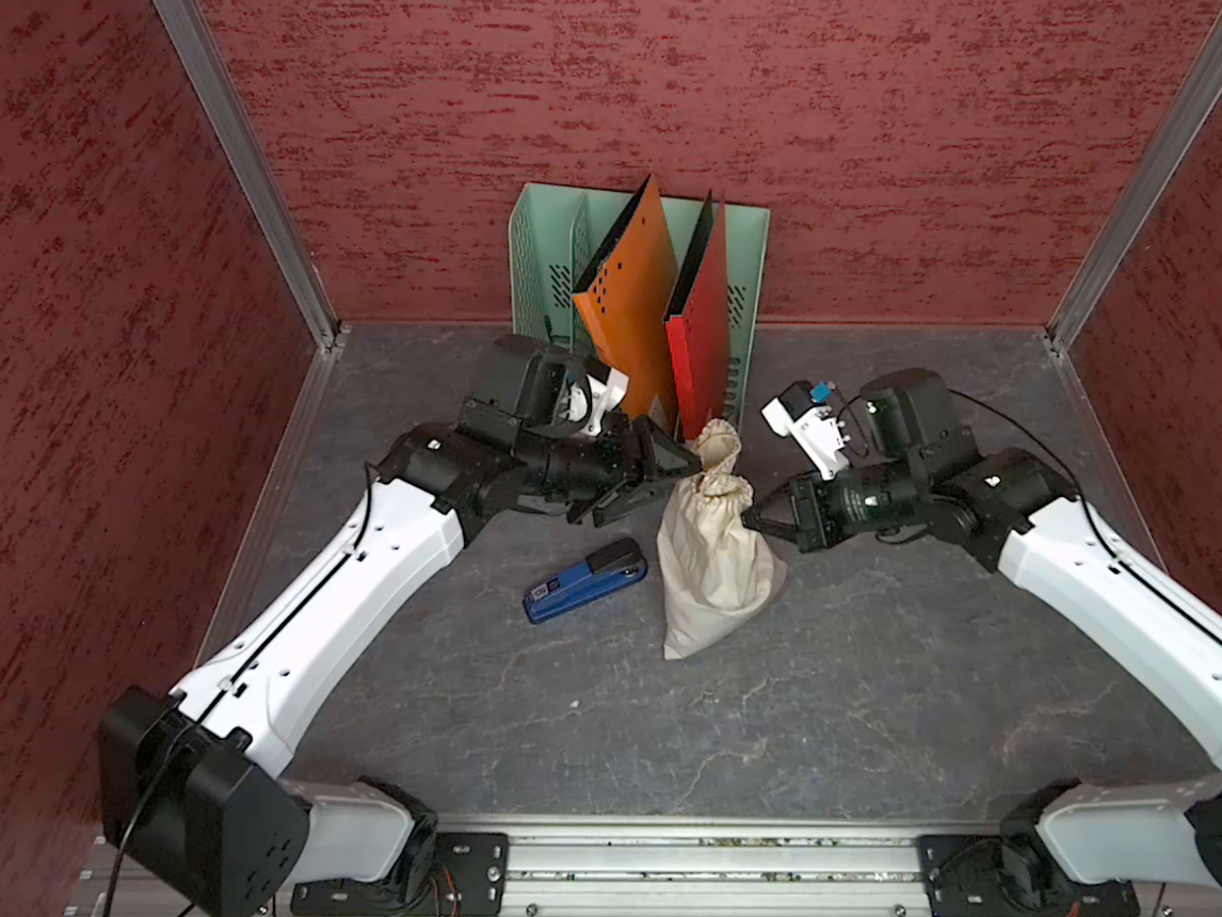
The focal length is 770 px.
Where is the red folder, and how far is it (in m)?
(696, 321), 0.841 m
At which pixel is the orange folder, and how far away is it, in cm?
(630, 290), 93.3 cm
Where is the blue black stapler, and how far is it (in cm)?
(618, 564), 94.0 cm
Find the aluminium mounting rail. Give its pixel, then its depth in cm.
(545, 874), 77.0 cm
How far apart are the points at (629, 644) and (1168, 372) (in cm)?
79.7
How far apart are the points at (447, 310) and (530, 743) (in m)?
0.700
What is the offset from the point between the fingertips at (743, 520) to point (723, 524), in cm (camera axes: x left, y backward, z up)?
2.0, 1.0, -0.1
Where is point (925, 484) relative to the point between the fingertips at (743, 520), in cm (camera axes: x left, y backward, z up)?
-12.2, 15.4, 5.2
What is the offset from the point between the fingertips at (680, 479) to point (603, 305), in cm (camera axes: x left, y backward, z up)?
8.4, -13.2, 18.1
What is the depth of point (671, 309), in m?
0.822
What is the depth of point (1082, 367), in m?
1.243
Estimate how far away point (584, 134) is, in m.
1.005
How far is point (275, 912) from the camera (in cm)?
73.0
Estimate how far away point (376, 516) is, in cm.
50.4
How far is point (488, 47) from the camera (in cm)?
91.4
